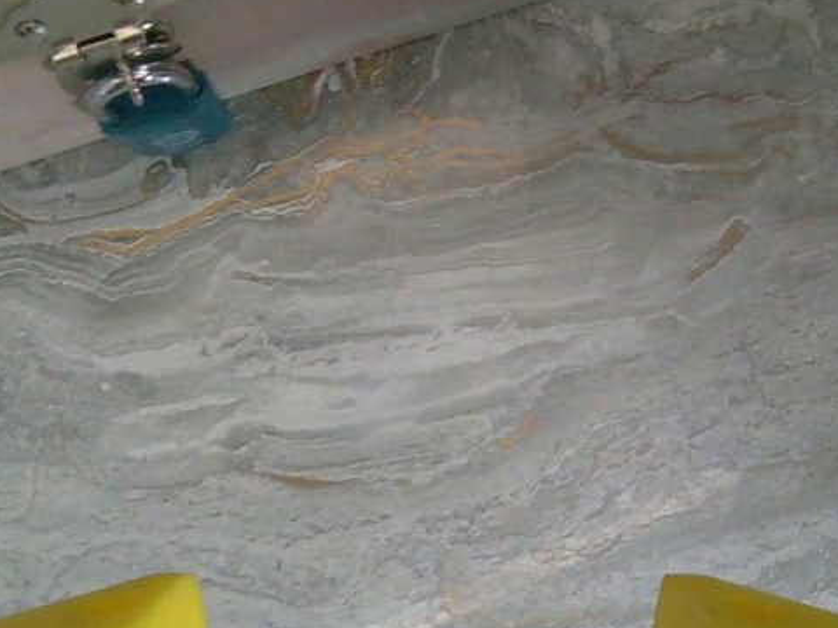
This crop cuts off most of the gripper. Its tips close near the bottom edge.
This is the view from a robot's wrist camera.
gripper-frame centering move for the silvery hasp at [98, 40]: 5 centimeters left, 7 centimeters up
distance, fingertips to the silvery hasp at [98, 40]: 9 centimeters
